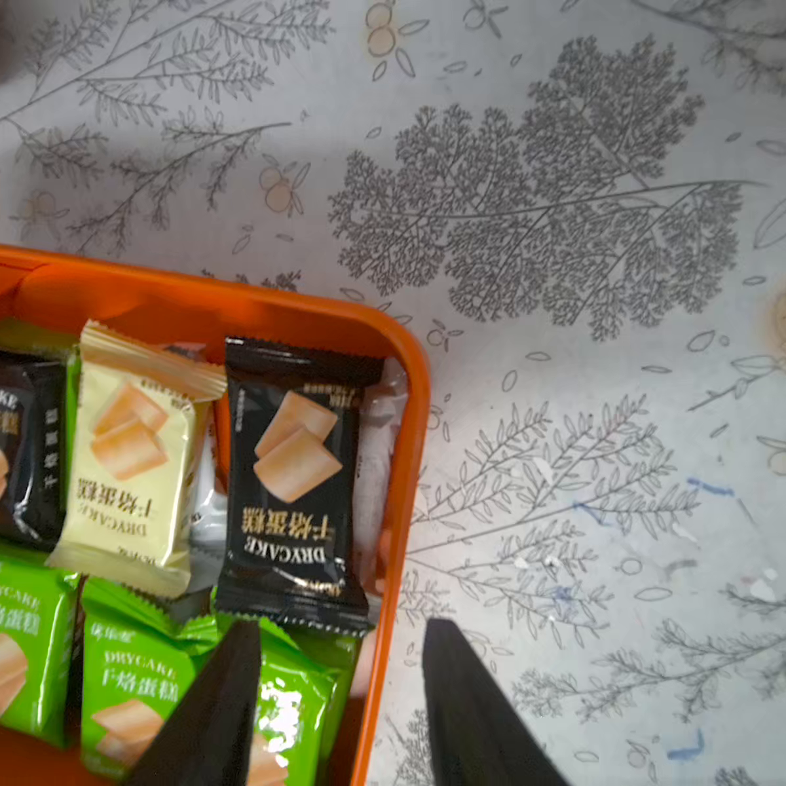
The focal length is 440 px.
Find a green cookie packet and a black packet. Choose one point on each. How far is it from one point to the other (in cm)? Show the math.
Green cookie packet: at (148, 653), depth ~ 15.6 cm
Black packet: at (297, 391), depth ~ 13.9 cm
Difference in the image plane ~ 10.2 cm
Depth difference = 15.6 - 13.9 = 1.7 cm
Straight-line distance = sqrt(difference in the image plane**2 + depth difference**2) = sqrt(10.2**2 + 1.7**2) = 10.3 cm
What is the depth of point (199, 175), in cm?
17.1
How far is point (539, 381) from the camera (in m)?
0.152
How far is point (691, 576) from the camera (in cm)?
14.8
